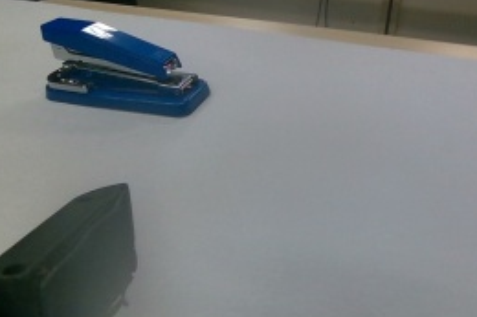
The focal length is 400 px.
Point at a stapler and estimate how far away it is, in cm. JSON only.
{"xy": [120, 74], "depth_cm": 31.3}
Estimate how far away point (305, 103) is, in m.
0.32
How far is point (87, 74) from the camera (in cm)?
32.0
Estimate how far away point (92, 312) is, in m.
0.07
